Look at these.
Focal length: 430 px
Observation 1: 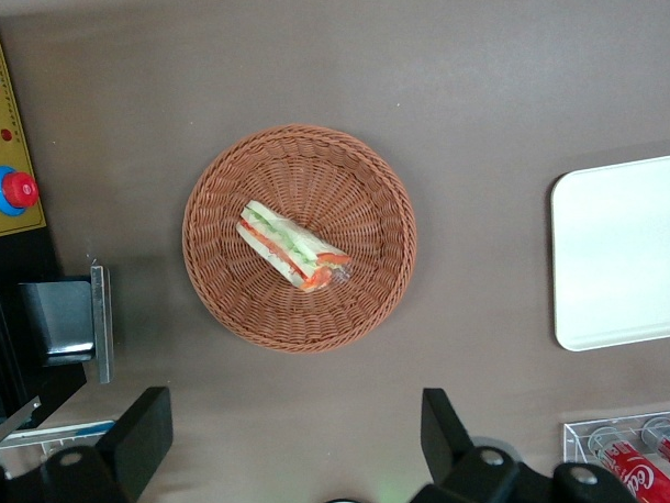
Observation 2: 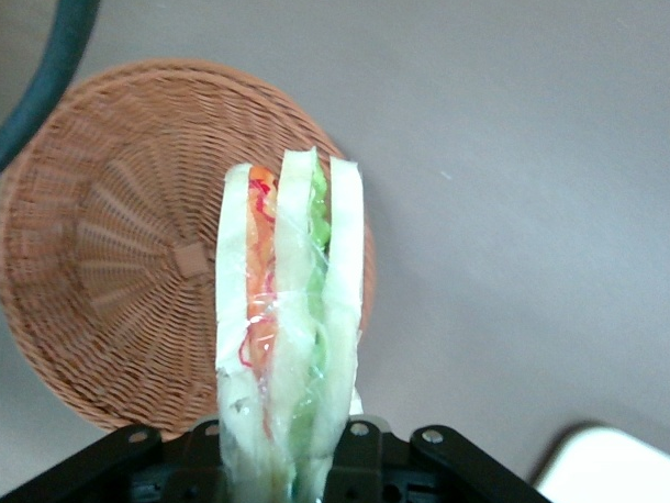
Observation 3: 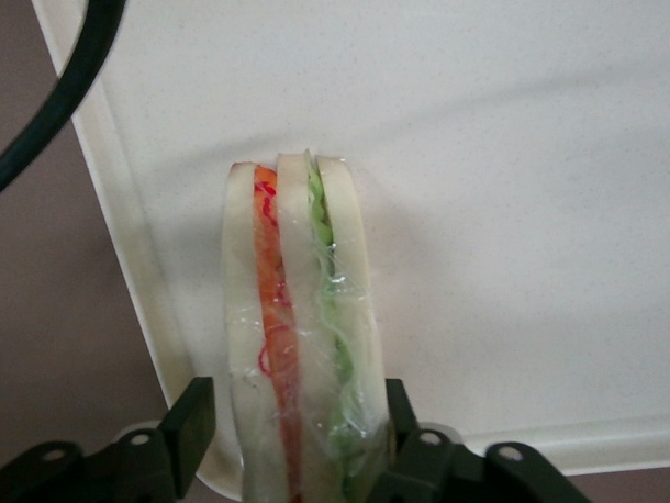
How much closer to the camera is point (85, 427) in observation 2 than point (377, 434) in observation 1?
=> 0.270 metres
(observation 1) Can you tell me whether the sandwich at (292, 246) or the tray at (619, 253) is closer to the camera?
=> the sandwich
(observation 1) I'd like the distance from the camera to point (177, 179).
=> 0.566 metres
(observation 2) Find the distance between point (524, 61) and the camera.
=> 0.322 metres
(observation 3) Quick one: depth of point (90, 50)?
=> 0.110 metres
